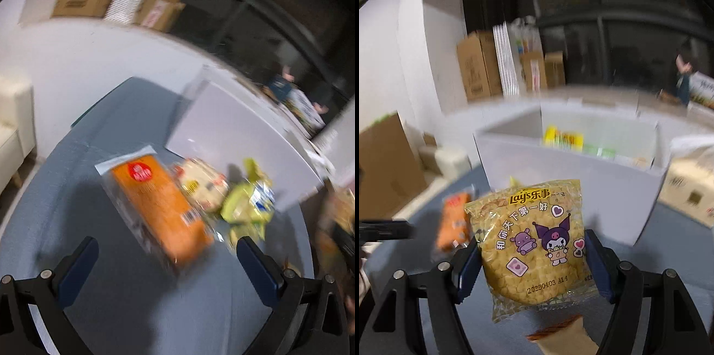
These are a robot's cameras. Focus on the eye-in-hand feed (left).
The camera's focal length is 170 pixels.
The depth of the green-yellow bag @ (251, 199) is 189 millimeters.
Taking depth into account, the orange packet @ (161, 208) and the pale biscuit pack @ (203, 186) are 69 millimeters apart.
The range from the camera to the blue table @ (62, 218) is 121 millimeters.
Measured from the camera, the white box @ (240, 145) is 217 millimeters away.
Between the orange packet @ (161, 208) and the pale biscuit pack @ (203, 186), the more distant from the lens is the pale biscuit pack.
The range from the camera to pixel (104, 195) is 156 millimeters.
